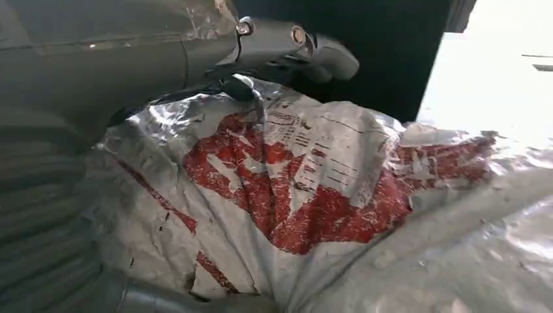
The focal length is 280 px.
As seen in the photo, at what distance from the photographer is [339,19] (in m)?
0.165

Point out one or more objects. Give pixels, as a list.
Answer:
- parcel [313, 196]
